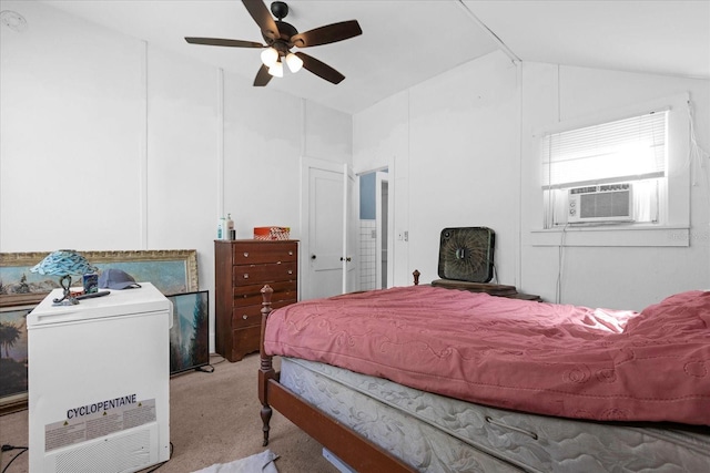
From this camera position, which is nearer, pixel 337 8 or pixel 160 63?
pixel 337 8

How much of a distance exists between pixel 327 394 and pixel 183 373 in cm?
213

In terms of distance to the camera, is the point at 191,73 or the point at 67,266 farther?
the point at 191,73

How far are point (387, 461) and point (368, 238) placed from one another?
14.5 ft

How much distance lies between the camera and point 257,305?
3.58m

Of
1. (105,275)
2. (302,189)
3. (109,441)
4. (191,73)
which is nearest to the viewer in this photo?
(109,441)

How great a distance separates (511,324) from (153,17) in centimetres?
365

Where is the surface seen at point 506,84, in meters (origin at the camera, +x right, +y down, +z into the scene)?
(1.47, -1.47, 3.23)

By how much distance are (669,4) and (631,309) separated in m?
1.98

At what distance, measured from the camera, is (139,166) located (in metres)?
3.23

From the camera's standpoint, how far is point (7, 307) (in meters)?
2.49

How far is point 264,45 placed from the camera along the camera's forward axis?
7.97 ft

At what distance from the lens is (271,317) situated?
201 centimetres

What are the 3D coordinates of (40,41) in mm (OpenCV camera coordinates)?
(-2609, -1620, 2764)

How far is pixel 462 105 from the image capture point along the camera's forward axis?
3.61 meters

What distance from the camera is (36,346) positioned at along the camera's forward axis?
1.54 m

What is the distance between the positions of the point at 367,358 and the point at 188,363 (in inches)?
98.0

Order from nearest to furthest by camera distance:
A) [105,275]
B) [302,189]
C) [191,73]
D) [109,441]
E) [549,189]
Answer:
[109,441]
[105,275]
[549,189]
[191,73]
[302,189]

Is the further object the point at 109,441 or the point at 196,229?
the point at 196,229

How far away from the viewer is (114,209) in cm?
310

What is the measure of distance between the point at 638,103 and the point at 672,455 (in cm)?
262

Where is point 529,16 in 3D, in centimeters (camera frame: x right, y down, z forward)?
(118, -148, 224)

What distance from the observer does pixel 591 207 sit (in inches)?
105
